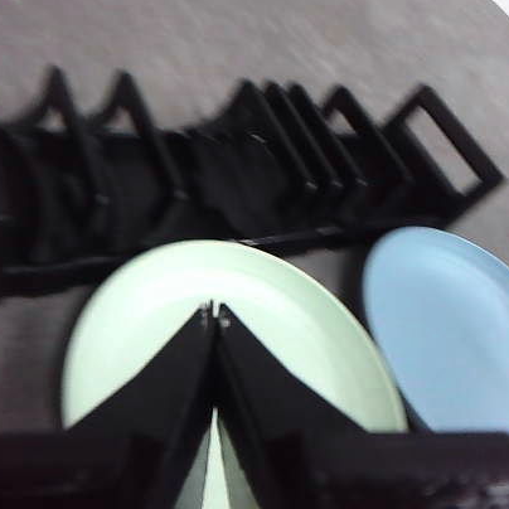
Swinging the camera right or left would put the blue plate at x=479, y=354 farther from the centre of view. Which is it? Left.
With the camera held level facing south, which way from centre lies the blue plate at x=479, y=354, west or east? West.
